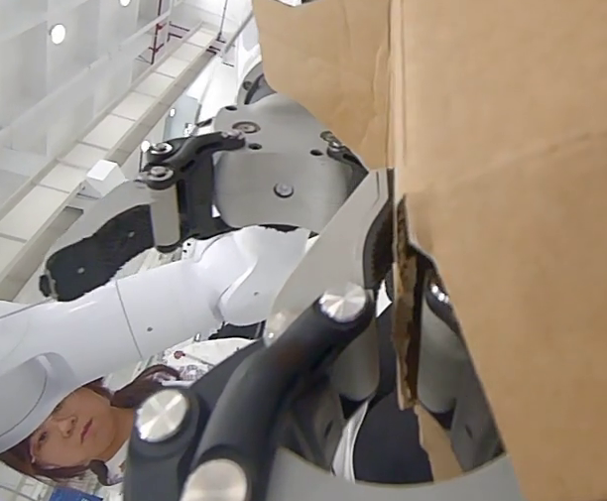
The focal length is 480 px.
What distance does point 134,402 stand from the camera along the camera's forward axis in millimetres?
1050

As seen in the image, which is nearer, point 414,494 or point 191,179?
point 414,494

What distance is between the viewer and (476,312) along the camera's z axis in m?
0.063

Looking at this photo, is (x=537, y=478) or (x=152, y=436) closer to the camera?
(x=537, y=478)

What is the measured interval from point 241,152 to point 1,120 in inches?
241.18

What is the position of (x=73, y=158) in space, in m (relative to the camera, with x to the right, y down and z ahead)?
(-2.628, -1.099, 6.048)

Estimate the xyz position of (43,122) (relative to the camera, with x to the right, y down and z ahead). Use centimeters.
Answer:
(-288.3, -145.0, 580.8)

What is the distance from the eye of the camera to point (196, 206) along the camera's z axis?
206 mm

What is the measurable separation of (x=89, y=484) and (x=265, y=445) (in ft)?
3.583

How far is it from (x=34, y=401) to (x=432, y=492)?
0.579 m

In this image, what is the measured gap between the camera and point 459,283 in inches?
2.59

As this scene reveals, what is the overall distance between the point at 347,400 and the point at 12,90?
6.229 meters

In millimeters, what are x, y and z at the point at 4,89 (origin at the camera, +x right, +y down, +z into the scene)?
(-3000, -1630, 5231)

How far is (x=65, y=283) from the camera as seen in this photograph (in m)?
0.172

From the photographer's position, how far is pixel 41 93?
567.0 cm

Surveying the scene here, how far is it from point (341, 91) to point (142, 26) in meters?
7.518

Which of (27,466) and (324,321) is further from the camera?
(27,466)

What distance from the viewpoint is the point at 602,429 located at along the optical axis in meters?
0.052

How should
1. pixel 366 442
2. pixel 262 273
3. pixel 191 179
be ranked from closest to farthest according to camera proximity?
pixel 191 179, pixel 262 273, pixel 366 442

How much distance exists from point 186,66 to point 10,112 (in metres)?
2.113

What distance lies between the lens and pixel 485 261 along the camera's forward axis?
6.5 centimetres

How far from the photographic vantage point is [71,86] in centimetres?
599.9

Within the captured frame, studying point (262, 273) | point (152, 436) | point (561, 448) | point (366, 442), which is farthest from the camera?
point (366, 442)
